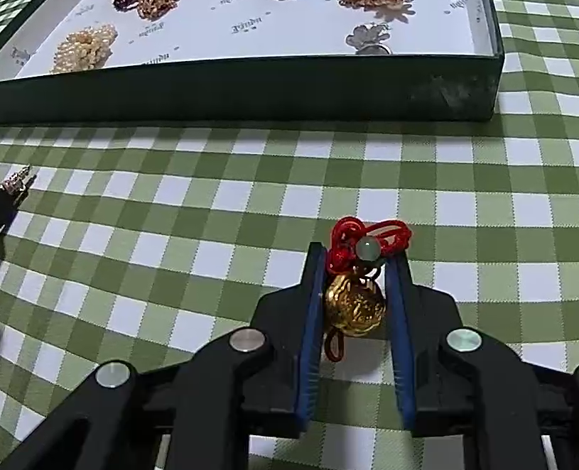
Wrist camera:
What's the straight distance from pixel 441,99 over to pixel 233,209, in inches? 3.7 inches
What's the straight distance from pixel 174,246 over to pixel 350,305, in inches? 3.3 inches
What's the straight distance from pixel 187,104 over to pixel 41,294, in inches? 4.3 inches
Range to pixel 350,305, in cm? 11.0 centimetres
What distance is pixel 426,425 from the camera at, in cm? 6.6 centimetres
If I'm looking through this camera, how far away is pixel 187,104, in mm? 192 millimetres
